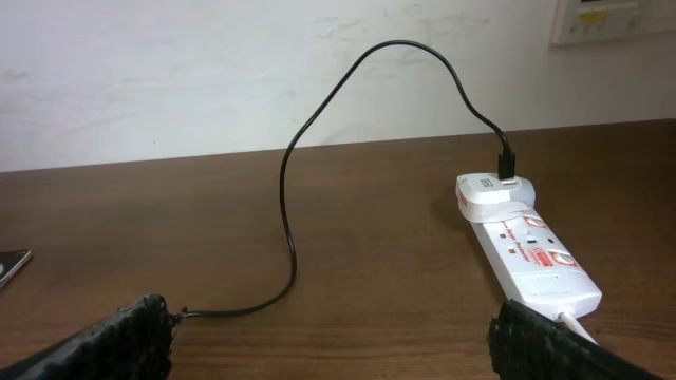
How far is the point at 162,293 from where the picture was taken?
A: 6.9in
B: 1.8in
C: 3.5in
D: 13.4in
D

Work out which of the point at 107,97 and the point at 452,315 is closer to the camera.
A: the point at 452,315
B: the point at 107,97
A

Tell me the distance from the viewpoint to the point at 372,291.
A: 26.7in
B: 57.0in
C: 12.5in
C

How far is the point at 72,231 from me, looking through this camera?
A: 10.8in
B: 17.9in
B

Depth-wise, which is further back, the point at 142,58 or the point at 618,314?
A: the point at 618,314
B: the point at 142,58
B

